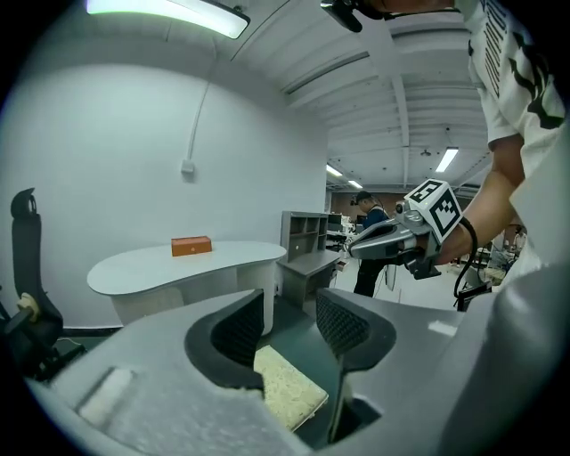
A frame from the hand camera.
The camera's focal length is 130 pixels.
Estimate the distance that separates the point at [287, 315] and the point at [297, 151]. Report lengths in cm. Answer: 194.0
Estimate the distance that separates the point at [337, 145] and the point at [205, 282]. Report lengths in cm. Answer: 338.5
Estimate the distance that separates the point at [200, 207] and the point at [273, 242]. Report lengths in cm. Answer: 87.5
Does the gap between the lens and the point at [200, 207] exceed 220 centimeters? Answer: no
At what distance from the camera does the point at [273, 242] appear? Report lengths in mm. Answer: 1554
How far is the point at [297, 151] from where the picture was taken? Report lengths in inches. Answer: 64.1
